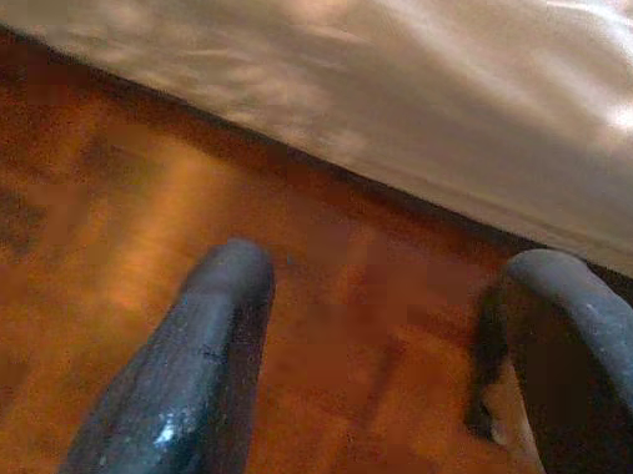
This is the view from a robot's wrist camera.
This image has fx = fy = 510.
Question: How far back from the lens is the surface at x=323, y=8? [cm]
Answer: 30.6 cm, roughly.

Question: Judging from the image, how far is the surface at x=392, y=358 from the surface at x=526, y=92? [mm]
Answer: 454 mm or so.

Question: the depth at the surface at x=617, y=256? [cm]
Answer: I'd estimate 43.2 cm.

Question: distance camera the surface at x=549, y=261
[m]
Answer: I'd say 0.088 m.

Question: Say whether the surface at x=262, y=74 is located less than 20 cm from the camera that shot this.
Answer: No

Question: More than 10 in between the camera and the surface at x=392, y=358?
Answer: Yes

